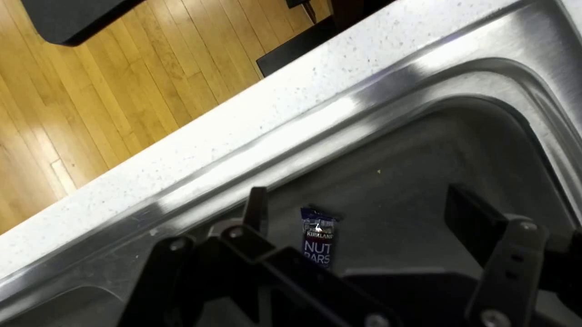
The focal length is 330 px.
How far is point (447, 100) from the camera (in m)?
0.245
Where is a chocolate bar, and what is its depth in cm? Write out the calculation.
Location: (319, 238)
Endpoints: (303, 235), (334, 239)
Apparent size = √((334 − 303)² + (239 − 235)²) = 31 px
True size ≈ 3.8 cm
Depth = focal length × true size ÷ apparent size = 330 × 3.8 ÷ 31 = 40.5 cm
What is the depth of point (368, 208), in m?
0.390
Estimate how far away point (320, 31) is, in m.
1.002
